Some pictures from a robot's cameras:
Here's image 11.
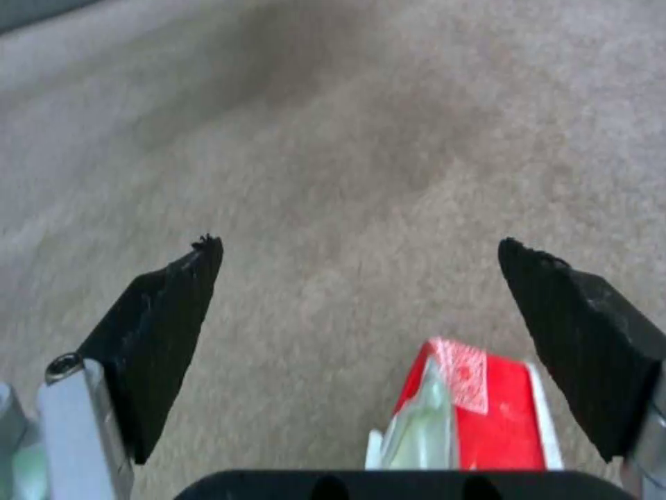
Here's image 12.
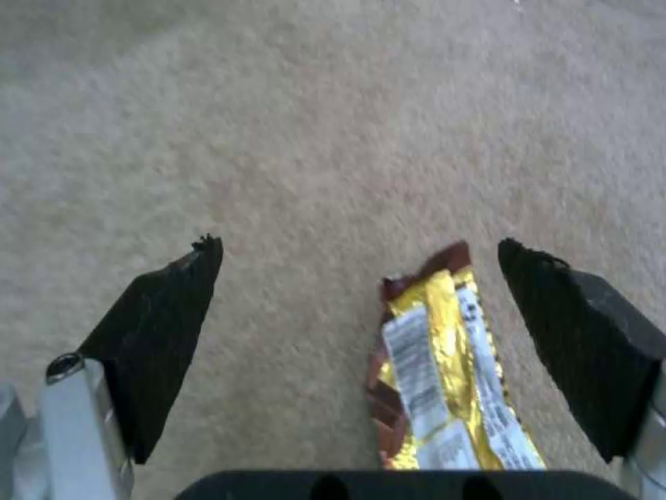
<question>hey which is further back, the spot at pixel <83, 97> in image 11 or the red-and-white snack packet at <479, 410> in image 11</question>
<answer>The spot at pixel <83, 97> in image 11.</answer>
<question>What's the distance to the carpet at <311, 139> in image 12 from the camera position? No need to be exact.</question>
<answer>Approximately 249 mm.</answer>
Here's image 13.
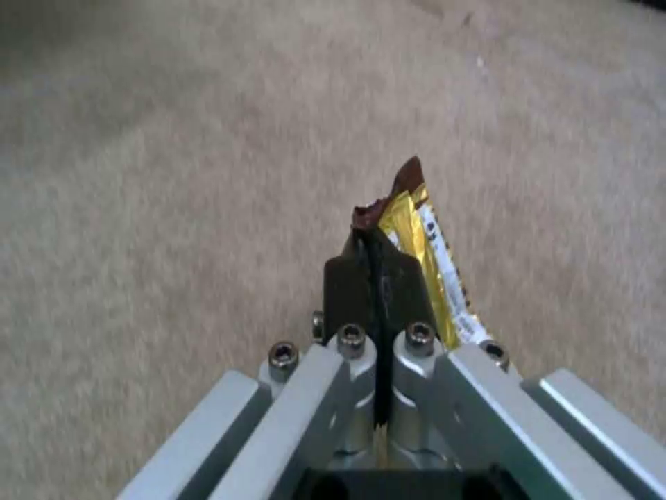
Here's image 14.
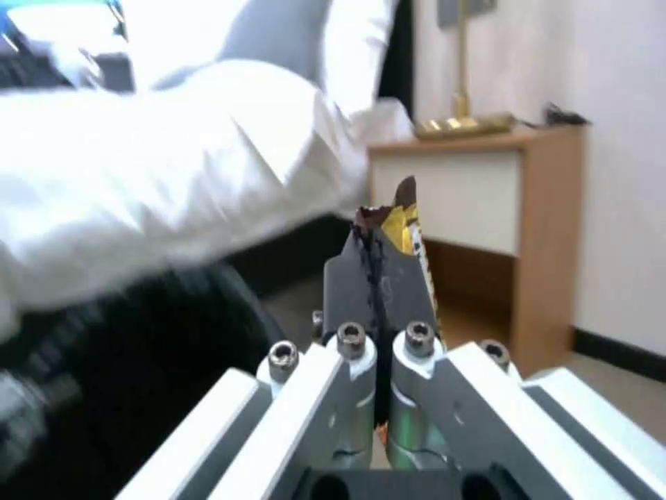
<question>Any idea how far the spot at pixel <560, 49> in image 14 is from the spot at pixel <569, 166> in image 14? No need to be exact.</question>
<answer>Approximately 237 mm.</answer>
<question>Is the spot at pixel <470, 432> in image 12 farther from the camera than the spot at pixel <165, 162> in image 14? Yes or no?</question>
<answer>No.</answer>
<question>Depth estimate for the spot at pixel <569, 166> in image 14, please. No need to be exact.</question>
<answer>Approximately 725 mm.</answer>
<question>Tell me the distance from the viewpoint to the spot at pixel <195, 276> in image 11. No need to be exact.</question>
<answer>Approximately 100 mm.</answer>
